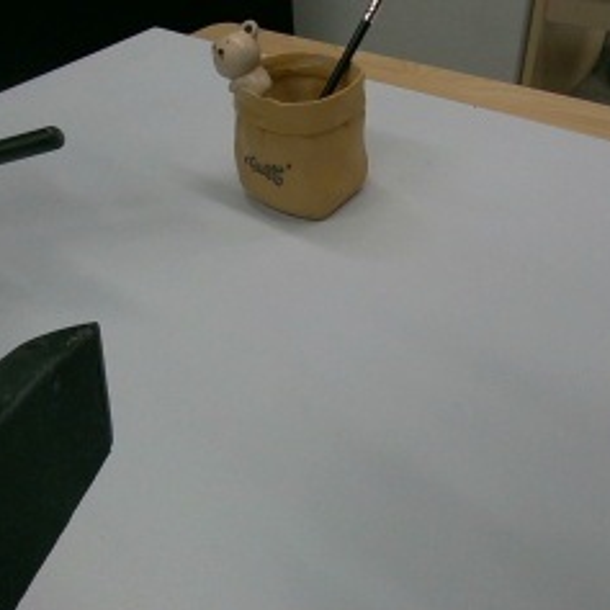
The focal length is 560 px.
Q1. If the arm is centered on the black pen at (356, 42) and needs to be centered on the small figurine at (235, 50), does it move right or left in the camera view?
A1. left

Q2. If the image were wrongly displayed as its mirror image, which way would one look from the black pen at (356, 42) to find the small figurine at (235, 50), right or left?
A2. right

